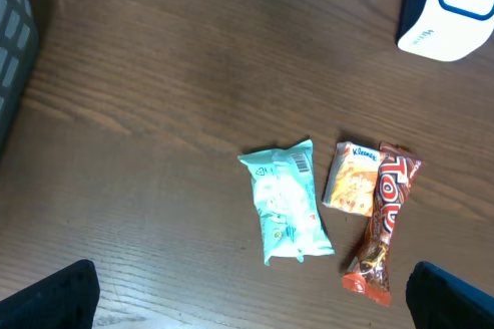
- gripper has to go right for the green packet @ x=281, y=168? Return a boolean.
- True
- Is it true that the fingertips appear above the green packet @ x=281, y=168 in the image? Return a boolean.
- False.
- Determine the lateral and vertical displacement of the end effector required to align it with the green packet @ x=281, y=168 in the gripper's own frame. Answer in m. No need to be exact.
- In the tool frame, pointing the fingers straight at the green packet @ x=281, y=168 calls for a shift of 0.03m right and 0.08m down.
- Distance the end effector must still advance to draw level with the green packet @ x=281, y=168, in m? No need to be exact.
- For the fingertips to be even with the green packet @ x=281, y=168, the arm must advance 0.23m.
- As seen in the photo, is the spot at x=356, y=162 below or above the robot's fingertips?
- In the photo, the spot at x=356, y=162 is above the robot's fingertips.
